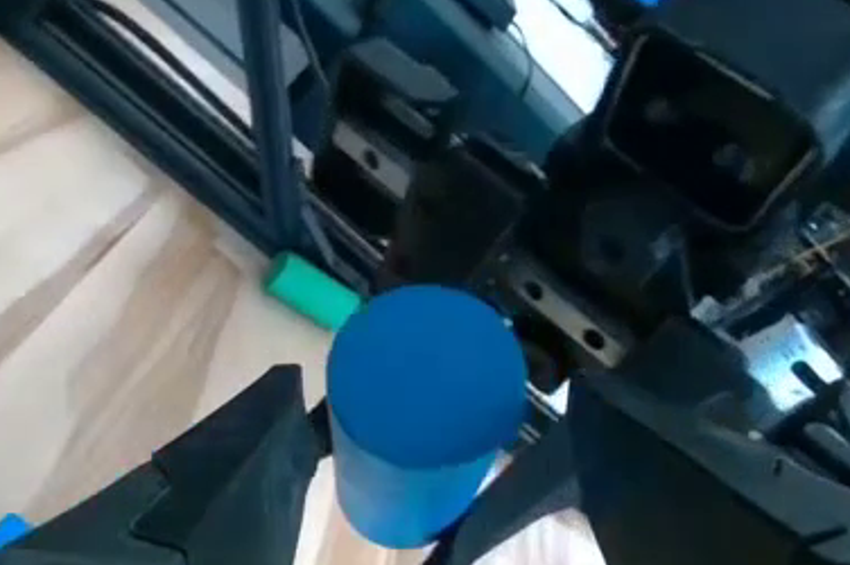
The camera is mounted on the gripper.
Left/right offset of the blue cylinder seen at x=423, y=412 with respect to the end effector in cm?
Left by 0.4 cm.
